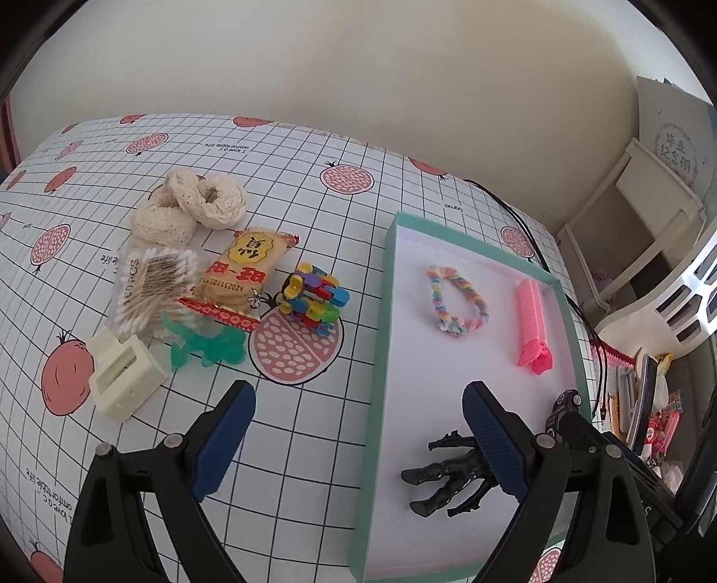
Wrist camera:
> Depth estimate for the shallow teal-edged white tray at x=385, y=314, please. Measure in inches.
Roughly 7.8 inches.
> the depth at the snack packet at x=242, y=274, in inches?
It's roughly 6.1 inches from the lens.
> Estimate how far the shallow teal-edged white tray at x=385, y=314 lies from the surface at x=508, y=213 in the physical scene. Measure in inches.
Approximately 13.6 inches.
